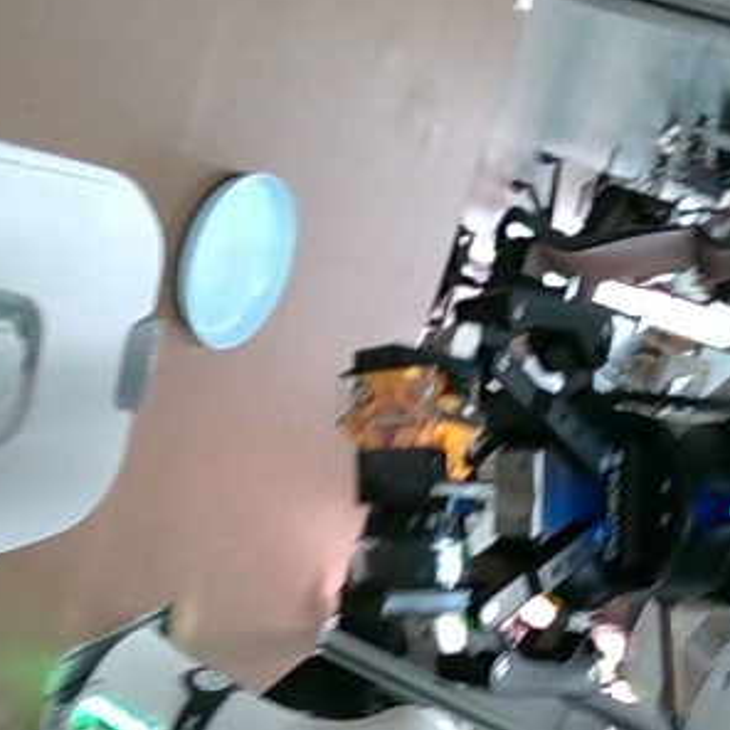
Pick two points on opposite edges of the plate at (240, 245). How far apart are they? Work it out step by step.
True size ≈ 18.1 cm
Opposite edges: (214, 345), (257, 173)
Apparent size = √((257 − 214)² + (345 − 173)²) = 177 px
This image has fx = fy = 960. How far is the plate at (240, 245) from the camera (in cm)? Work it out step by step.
Depth = focal length × true size / apparent size = 960 × 18.1 / 177 = 98.2 cm
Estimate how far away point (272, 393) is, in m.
1.189
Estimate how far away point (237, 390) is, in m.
1.107
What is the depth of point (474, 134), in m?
1.488
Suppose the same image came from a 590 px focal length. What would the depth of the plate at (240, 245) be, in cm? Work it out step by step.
Depth = focal length × true size / apparent size = 590 × 18.1 / 177 = 60.3 cm
